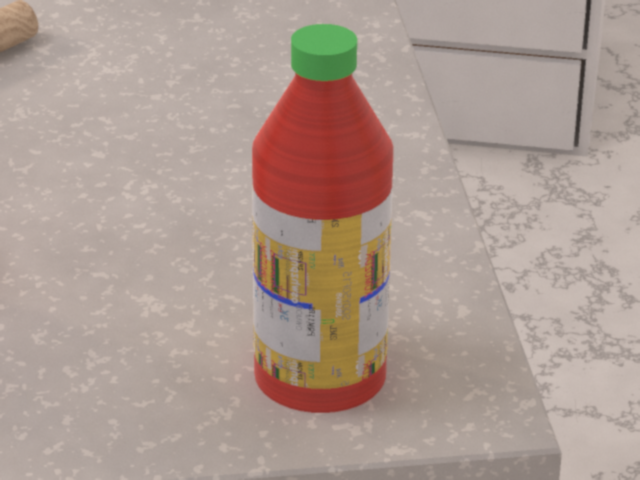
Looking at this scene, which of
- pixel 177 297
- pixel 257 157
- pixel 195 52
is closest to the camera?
pixel 257 157

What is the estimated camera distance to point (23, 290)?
1.11 m

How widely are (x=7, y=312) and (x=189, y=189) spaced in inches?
5.89

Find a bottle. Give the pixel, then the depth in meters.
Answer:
(321, 233), 0.965 meters

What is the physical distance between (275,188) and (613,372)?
1.31 meters

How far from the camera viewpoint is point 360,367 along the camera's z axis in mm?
1015

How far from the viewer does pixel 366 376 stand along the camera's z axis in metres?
1.02

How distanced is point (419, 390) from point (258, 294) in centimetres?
9.7

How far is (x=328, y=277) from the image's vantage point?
3.211ft

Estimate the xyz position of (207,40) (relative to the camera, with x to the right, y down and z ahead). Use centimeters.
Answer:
(-7.2, -12.7, 134.1)

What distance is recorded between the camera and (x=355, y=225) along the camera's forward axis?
96.7 cm

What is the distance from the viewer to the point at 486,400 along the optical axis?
103.2cm

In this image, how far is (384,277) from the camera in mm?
1002

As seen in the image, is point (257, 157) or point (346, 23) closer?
point (257, 157)

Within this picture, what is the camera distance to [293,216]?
3.160ft

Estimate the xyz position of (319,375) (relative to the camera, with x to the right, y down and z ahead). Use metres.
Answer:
(0.000, 0.065, 1.010)

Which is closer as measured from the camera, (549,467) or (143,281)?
(549,467)
